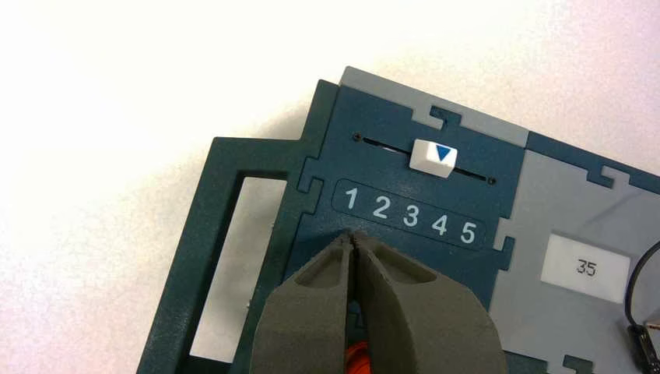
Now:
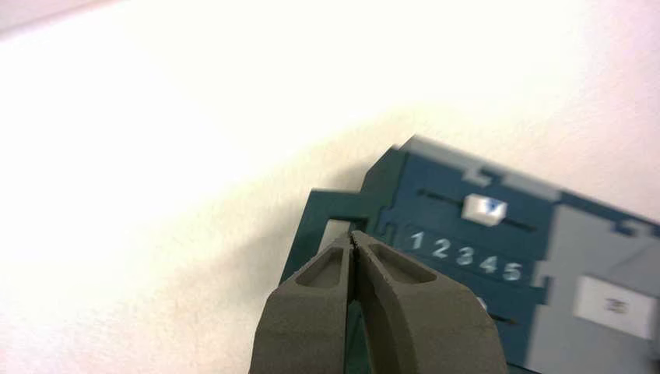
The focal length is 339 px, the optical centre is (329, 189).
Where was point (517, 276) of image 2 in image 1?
[470, 238]
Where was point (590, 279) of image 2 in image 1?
[558, 238]
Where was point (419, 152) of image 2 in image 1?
[354, 88]
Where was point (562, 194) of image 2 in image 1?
[528, 138]
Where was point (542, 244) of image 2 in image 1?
[506, 199]
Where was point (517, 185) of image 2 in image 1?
[475, 127]
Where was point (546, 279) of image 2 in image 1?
[508, 240]
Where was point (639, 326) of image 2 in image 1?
[611, 289]
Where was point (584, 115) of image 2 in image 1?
[562, 55]
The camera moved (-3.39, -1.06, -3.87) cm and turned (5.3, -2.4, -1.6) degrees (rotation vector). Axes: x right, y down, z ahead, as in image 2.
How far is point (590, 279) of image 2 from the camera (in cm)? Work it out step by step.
Same point in image 1: (558, 238)
Lens distortion: small
Without the rotation = (558, 238) rotated by (-5.3, 2.4, 1.6) degrees = (582, 280)
Parallax in x = 582 - 590 = -8 px, too small to triangulate
Estimated depth ~ 20.0 cm
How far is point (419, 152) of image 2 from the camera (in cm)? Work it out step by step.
Same point in image 1: (354, 88)
Lens distortion: small
Without the rotation = (354, 88) rotated by (-5.3, 2.4, 1.6) degrees = (370, 122)
Parallax in x = 370 - 419 = -49 px
Pixels from centre = 370 - 329 = 41 px
Depth = (focal length * move right - pixels from centre * move ahead) / parallax = (339 * (-3.39) - 41 * (-3.87)) / (-49) = (-1149.21 - (-158.67)) / (-49) = -990.54 / (-49) = 20.2 cm
